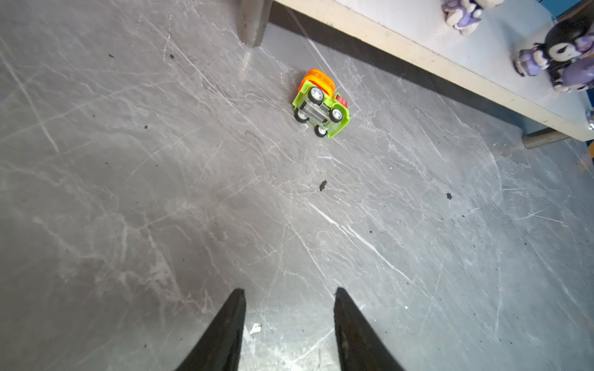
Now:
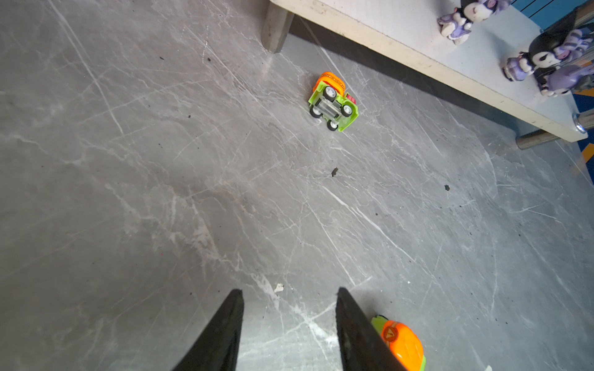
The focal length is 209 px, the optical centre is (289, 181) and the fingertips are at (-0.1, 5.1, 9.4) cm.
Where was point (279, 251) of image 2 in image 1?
[256, 284]
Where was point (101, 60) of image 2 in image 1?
[30, 59]
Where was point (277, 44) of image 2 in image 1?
[256, 37]
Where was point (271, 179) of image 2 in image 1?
[247, 199]
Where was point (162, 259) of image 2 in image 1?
[109, 307]
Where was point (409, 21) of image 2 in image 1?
[409, 8]
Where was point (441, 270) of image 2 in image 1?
[441, 290]
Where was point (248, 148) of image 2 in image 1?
[220, 162]
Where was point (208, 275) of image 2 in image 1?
[168, 322]
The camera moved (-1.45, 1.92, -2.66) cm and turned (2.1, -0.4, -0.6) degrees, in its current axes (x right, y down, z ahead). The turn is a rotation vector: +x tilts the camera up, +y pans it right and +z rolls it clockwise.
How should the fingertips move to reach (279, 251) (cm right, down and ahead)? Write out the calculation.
Match in image 1: (256, 284)
Lens distortion: small
With the camera's turn undone = (256, 284) rotated by (-2.1, 0.4, 0.6) degrees = (256, 293)
Shift in y = 293 - 251 = 42 px
Pixels from centre = 293 - 181 = 112 px
Depth = (focal length * move down - pixels from centre * move ahead) / shift = (209 * 1.92 - 112 * (-2.66)) / 42 = (401.28 - (-297.92)) / 42 = 699.2 / 42 = 16.6 cm
Right of the camera ≈ -0.8 cm
Down from the camera ≈ 5.2 cm
Offset = (right, down, depth) - fingertips = (-0.8, 5.2, 16.6) - (-0.1, 5.1, 9.4) = (-0.7, 0.1, 7.2) cm
Between the fingers? no
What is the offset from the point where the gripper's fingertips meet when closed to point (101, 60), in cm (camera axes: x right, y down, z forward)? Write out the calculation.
Match in image 1: (30, 59)
Lens distortion: small
With the camera's turn undone = (30, 59) rotated by (-2.1, 0.4, 0.6) degrees = (40, 67)
Shift in x = 40 - 101 = -61 px
Pixels from centre = 40 - 289 = -249 px
Depth = (focal length * move right - pixels from centre * move ahead) / shift = (209 * (-1.45) - (-249) * (-2.66)) / (-61) = (-303.05 - 662.34) / (-61) = -965.39 / (-61) = 15.8 cm
Right of the camera ≈ -14.3 cm
Down from the camera ≈ -8.6 cm
Offset = (right, down, depth) - fingertips = (-14.3, -8.6, 15.8) - (-0.1, 5.1, 9.4) = (-14.2, -13.7, 6.4) cm
Between the fingers? no
